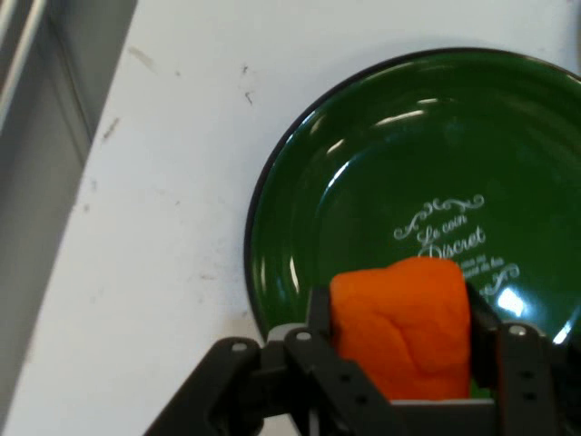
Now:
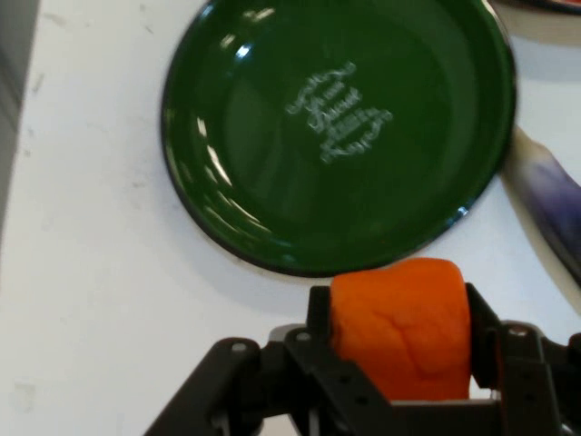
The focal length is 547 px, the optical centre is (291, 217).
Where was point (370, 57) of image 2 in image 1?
[505, 195]
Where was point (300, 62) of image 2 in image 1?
[419, 180]
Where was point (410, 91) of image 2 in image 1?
[547, 248]
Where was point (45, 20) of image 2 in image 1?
[129, 57]
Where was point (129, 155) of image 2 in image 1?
[201, 239]
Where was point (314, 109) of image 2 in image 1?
[425, 240]
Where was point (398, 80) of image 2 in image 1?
[534, 231]
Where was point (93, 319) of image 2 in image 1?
[128, 421]
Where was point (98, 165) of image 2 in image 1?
[164, 242]
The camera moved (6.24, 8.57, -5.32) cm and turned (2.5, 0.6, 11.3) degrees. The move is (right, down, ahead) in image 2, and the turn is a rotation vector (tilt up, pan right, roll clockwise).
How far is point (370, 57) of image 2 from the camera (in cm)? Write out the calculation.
Match in image 1: (505, 195)
Lens distortion: small
With the camera's turn undone = (505, 195) rotated by (-2.5, -0.6, -11.3) degrees = (492, 178)
Disparity in x = 492 − 370 = 122 px
Pixels from centre = 492 − 291 = 201 px
Depth = (focal length × move right − pixels from centre × move ahead) / disparity = (547 × 6.24 − 201 × (-5.32)) / 122 = (3413.28 − (-1069.32)) / 122 = 4482.6 / 122 = 36.7 cm
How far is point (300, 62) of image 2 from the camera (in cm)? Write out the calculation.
Match in image 1: (419, 180)
Lens distortion: small
With the camera's turn undone = (419, 180) rotated by (-2.5, -0.6, -11.3) degrees = (405, 180)
Disparity in y = 180 − 62 = 118 px
Pixels from centre = 180 − 217 = -37 px
Depth = (focal length × move down − pixels from centre × move ahead) / disparity = (547 × 8.57 − (-37) × (-5.32)) / 118 = (4687.79 − 196.84) / 118 = 4490.95 / 118 = 38.1 cm
